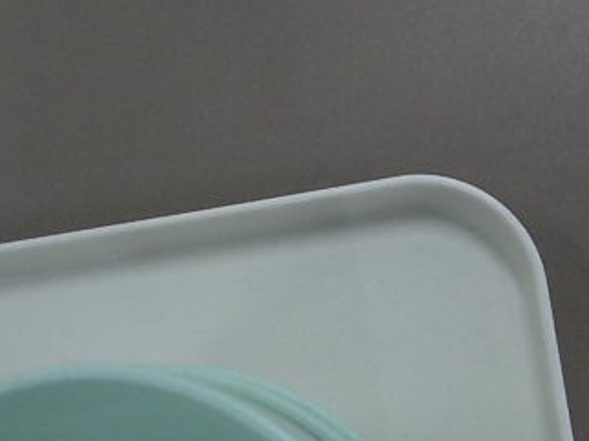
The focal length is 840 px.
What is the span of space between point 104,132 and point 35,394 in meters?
0.095

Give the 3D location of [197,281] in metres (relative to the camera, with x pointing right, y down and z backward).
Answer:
(-0.028, 0.018, -0.251)

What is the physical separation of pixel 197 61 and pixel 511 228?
110 millimetres

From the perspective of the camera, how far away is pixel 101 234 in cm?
25.3

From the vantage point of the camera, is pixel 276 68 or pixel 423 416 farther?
pixel 276 68

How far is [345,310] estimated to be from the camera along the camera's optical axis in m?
0.238

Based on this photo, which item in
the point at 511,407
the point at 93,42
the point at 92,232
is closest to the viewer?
the point at 511,407

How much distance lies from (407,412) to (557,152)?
8.4cm

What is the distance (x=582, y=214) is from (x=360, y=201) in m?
0.062

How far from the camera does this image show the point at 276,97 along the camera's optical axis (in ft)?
0.840

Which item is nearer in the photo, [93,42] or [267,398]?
[267,398]

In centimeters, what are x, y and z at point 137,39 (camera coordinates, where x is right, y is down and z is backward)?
(-4.8, -5.6, -27.1)

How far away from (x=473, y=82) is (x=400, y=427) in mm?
101

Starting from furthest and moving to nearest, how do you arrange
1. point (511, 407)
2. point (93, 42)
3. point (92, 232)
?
point (93, 42), point (92, 232), point (511, 407)

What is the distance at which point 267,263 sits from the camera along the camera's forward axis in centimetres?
24.6

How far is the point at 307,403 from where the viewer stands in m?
0.235

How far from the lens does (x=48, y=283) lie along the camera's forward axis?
0.859 feet

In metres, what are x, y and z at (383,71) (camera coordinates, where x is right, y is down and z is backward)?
(0.026, -0.044, -0.249)

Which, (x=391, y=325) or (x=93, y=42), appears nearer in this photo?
(x=391, y=325)

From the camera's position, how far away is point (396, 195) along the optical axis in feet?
0.768

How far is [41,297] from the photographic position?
26.2cm

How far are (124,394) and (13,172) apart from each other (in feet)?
0.334

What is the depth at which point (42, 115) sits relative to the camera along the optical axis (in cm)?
27.4
